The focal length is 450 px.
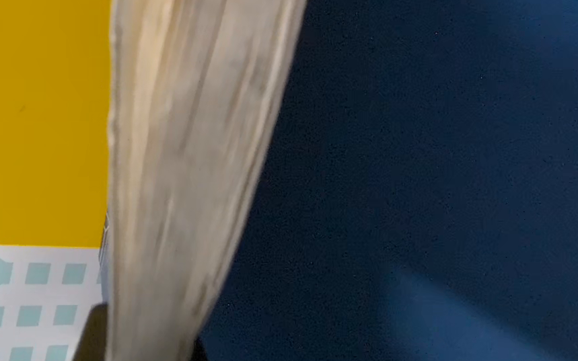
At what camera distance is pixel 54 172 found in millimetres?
162

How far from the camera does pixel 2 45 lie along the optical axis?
0.432ft

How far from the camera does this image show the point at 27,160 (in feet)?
0.50

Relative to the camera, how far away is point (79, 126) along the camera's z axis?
0.526 feet

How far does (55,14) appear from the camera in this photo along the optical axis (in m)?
0.14

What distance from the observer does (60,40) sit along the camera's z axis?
14.3 cm

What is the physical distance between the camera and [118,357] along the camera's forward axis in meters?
0.07

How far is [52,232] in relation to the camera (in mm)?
172
